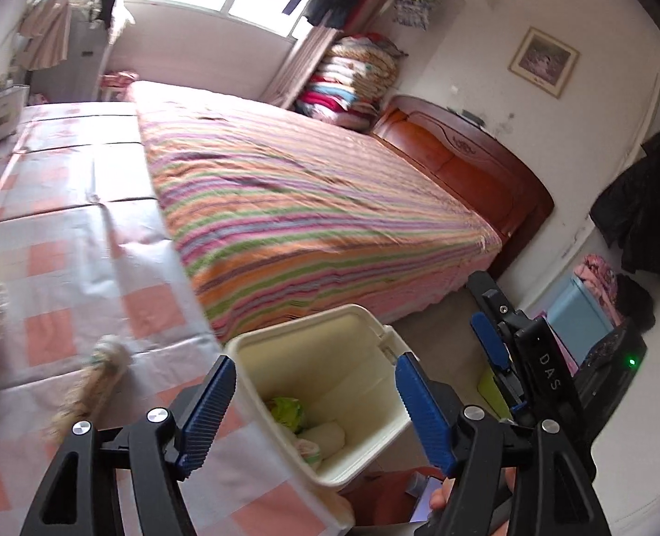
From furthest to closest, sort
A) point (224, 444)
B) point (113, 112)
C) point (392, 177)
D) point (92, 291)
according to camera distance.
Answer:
point (392, 177) > point (113, 112) > point (92, 291) > point (224, 444)

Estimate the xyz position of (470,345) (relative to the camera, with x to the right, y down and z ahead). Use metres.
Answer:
(0.795, 0.423, 1.428)

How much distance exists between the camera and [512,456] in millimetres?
57

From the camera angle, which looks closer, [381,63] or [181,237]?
[181,237]

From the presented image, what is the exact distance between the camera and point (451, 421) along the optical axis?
71 millimetres

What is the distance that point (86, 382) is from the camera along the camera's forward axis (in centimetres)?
13.1

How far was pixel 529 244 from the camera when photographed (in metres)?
1.704

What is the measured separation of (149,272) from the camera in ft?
0.870

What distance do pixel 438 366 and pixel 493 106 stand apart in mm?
2001

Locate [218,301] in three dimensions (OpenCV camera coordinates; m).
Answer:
(-0.136, 0.040, 0.327)

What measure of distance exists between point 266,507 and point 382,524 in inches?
14.93

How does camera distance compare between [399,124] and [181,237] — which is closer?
[181,237]

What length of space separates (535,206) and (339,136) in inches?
56.08

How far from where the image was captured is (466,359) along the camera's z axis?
51.80 inches

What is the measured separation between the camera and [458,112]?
1.942 m

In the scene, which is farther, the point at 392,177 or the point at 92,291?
the point at 392,177

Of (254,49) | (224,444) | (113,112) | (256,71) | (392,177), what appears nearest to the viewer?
(224,444)

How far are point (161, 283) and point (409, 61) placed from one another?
2.943 meters

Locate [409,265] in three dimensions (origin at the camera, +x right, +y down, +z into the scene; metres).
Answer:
(0.209, -0.007, 0.726)

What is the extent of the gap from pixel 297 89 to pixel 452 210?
1919 millimetres

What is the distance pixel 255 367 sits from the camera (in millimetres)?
278

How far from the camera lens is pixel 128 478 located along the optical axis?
0.118 metres

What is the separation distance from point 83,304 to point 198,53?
267.2 centimetres
